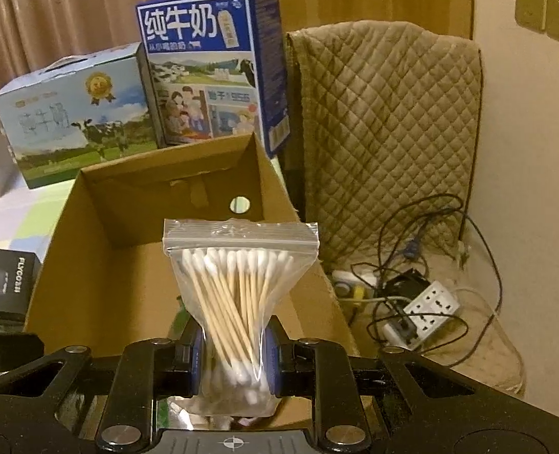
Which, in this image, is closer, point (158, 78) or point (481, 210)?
point (158, 78)

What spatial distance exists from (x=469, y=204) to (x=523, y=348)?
0.359 meters

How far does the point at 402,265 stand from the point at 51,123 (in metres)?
0.779

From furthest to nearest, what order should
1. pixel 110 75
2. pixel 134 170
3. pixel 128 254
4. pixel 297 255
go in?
pixel 110 75
pixel 128 254
pixel 134 170
pixel 297 255

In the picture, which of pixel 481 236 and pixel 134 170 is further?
pixel 481 236

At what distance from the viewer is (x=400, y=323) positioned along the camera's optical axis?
0.668m

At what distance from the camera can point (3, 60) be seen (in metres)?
1.208

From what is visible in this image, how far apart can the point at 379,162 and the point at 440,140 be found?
0.481 ft

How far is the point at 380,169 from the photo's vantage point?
762 millimetres

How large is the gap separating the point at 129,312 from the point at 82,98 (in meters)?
0.380

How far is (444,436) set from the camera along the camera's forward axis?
5.5 centimetres

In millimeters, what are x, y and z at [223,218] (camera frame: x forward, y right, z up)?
(485, -71, 11)

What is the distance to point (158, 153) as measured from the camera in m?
0.407

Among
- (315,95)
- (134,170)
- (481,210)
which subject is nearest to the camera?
(134,170)

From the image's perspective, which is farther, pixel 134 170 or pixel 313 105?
pixel 313 105

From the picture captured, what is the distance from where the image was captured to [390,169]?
76.7 cm

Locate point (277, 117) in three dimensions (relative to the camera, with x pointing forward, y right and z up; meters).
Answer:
(0.619, 0.000, 0.181)

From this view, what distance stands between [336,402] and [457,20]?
2.748ft

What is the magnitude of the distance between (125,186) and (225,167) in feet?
0.392

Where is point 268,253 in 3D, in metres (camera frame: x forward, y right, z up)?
(0.156, -0.005, -0.011)

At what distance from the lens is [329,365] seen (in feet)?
0.271

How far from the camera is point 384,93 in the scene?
0.680m

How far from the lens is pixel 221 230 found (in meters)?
0.160
